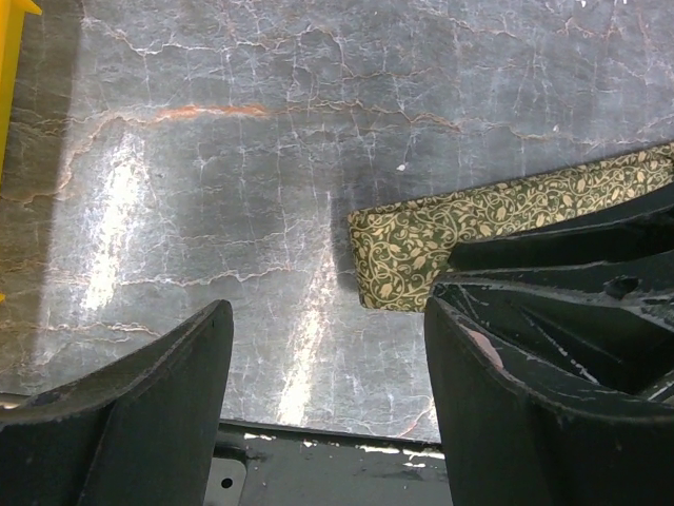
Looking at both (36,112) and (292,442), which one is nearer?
(36,112)

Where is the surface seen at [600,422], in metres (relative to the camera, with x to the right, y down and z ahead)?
(0.031, 0.020, 0.053)

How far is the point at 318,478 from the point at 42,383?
161 millimetres

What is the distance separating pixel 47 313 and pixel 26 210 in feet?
0.17

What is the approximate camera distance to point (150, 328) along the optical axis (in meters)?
0.23

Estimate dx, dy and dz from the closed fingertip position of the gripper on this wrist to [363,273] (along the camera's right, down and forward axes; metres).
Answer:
(0.017, -0.008, 0.086)

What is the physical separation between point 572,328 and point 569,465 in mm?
115

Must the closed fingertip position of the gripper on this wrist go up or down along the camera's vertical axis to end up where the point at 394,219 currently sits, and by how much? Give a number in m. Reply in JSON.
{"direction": "up", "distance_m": 0.036}

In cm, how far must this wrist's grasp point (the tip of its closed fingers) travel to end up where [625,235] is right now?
10.4

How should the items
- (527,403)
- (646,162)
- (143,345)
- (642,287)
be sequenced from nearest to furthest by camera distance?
(527,403), (642,287), (143,345), (646,162)

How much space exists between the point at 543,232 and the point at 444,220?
0.08 metres

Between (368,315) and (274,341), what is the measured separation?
0.183 feet

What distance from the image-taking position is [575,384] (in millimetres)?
81

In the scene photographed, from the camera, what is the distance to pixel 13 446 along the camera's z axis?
4.6cm

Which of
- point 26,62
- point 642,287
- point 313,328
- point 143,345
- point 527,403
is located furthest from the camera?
point 313,328

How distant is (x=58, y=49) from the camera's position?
20.1 centimetres

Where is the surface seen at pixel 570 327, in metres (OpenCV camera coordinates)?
(0.082, 0.026, 0.161)

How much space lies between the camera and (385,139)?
25.2cm

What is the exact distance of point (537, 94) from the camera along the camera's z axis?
0.27m

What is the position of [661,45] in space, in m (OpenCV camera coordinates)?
(0.210, -0.134, 0.294)

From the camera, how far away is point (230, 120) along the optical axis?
22.7 cm

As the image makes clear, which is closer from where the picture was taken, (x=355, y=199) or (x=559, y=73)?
(x=355, y=199)

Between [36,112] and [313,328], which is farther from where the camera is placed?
[313,328]

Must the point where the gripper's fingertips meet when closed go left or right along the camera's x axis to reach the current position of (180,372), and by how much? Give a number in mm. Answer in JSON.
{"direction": "left", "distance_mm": 30}

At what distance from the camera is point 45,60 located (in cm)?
20.1

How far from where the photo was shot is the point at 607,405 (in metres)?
0.07

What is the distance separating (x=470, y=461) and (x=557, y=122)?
9.66 inches
